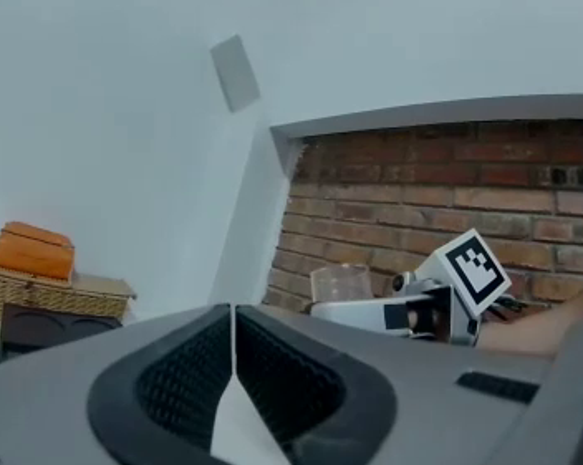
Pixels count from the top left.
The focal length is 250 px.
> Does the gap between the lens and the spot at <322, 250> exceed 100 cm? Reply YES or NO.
NO
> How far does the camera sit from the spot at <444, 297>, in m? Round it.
Roughly 0.21 m.
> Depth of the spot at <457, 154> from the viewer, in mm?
The spot at <457, 154> sits about 576 mm away.
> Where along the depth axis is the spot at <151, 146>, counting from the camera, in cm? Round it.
Close to 57 cm.
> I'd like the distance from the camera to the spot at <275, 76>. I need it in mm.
Close to 733 mm.
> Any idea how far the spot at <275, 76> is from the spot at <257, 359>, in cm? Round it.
They're about 85 cm apart.
